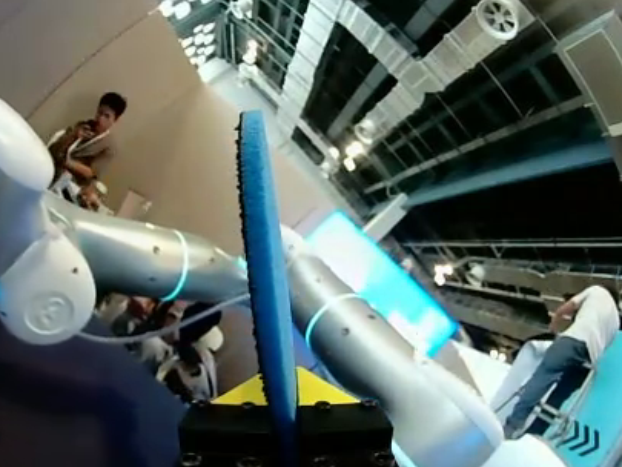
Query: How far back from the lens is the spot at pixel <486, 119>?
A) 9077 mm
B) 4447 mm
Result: B
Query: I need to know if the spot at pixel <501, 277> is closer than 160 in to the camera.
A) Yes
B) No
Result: B
